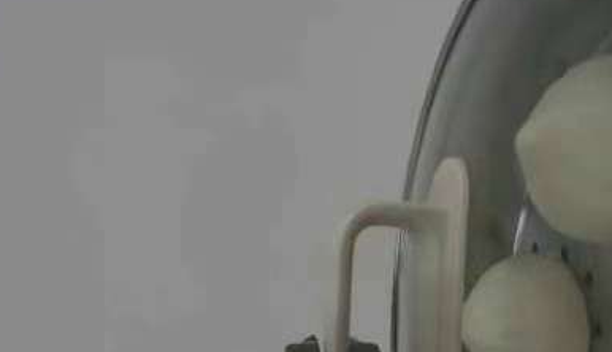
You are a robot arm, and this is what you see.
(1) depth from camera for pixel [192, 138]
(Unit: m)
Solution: 0.524 m
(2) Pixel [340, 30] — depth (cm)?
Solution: 54.1 cm
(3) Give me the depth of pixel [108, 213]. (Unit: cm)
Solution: 51.2 cm
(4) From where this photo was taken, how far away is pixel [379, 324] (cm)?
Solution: 51.2 cm
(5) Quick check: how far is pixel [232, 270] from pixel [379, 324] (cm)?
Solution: 15.7 cm
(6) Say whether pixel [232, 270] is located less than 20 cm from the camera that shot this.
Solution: nope
